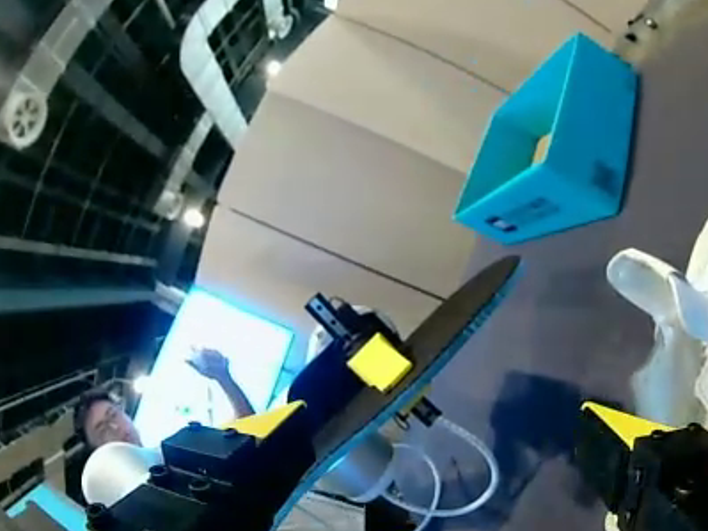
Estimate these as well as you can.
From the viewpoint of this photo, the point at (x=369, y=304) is 202.6 cm away.
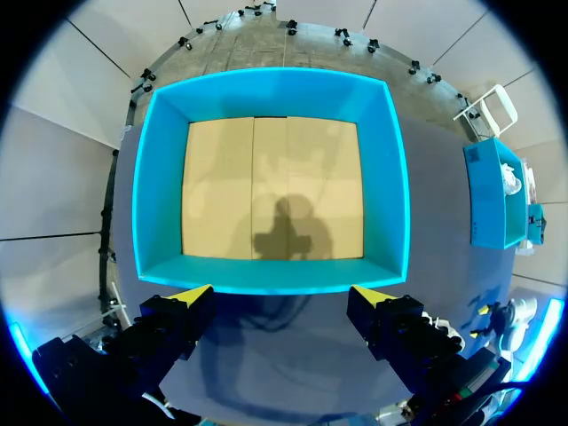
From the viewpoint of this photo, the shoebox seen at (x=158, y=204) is 25.7 cm away.
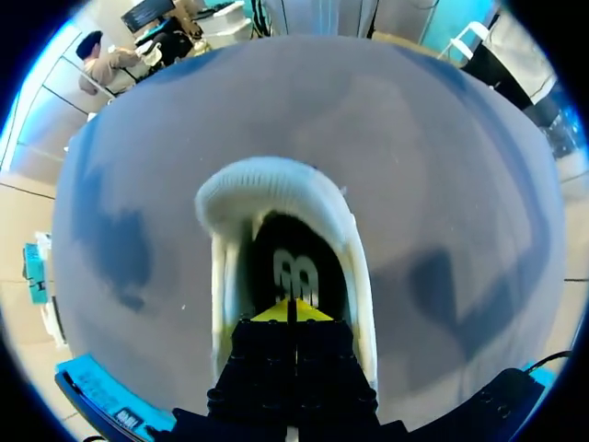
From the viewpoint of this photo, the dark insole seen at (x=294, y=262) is 11.3 cm away.
